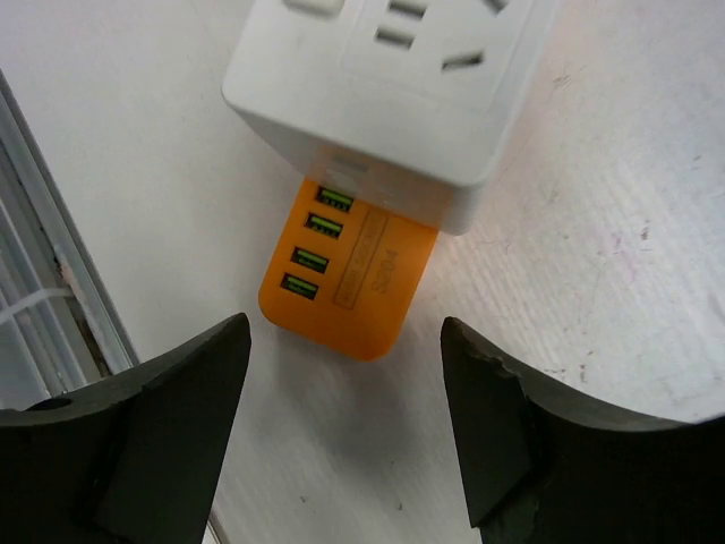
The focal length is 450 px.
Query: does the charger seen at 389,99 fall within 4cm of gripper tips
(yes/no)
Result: no
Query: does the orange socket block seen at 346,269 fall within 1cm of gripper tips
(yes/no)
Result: no
